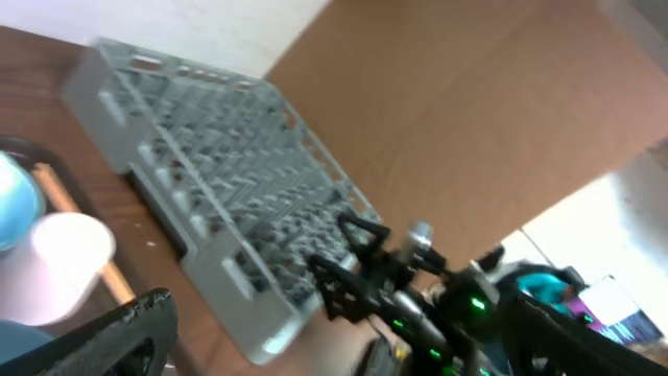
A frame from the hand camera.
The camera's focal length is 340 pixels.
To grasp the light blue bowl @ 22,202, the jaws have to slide left.
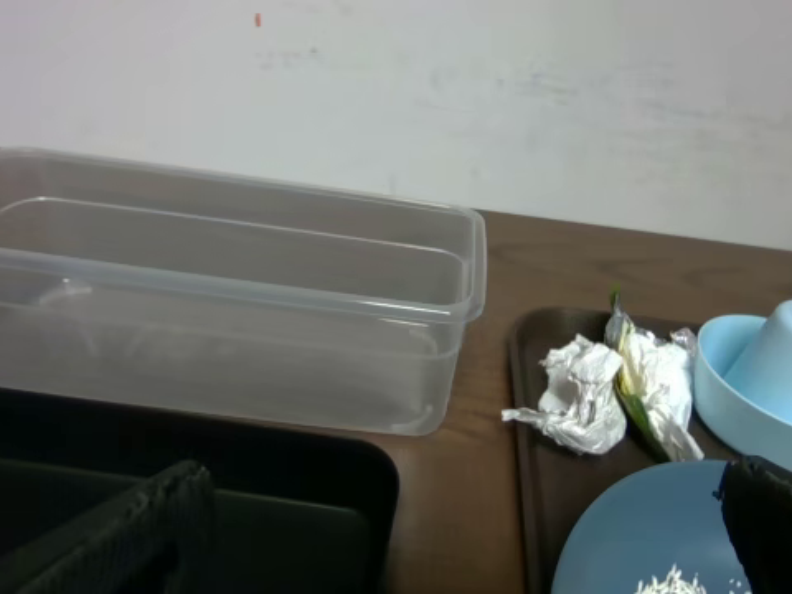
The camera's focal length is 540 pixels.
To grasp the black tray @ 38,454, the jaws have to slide left.
